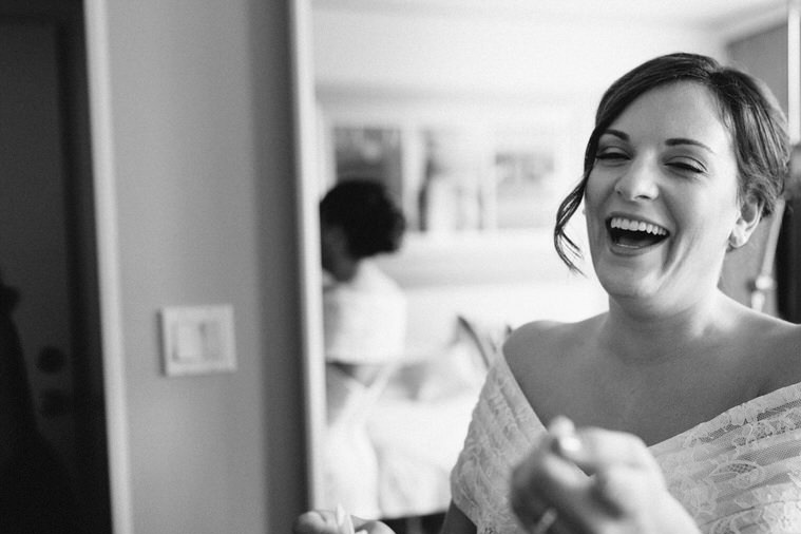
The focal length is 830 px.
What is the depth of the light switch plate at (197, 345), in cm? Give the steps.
Endpoints: (160, 340), (235, 340)
Real span ≈ 13.3 cm
Span in pixels = 235 − 160 = 75 px
Distance from the camera = focal length × real span / span in pixels = 830 × 13.3 / 75 = 147.2 cm
